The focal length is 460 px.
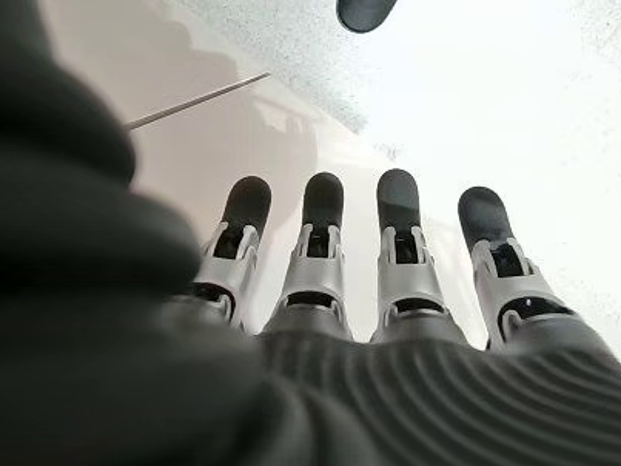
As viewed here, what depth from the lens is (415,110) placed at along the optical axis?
21.33 inches

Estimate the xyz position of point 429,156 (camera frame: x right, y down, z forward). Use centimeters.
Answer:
(14.8, -9.5, 56.0)

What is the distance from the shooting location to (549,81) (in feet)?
1.715

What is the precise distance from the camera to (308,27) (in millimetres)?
515

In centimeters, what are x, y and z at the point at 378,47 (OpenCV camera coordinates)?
(7.9, -21.7, 51.9)

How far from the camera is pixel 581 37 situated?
19.84 inches

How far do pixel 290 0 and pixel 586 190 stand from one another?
0.427 meters

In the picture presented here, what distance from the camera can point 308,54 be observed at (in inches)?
20.68

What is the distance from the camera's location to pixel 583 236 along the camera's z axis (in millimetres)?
581

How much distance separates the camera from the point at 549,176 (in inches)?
22.05

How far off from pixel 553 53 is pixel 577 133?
0.332 feet

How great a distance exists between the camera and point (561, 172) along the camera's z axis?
0.558 m

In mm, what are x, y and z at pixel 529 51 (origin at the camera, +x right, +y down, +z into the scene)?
(254, -210, 512)

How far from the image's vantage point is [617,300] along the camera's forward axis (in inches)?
23.66
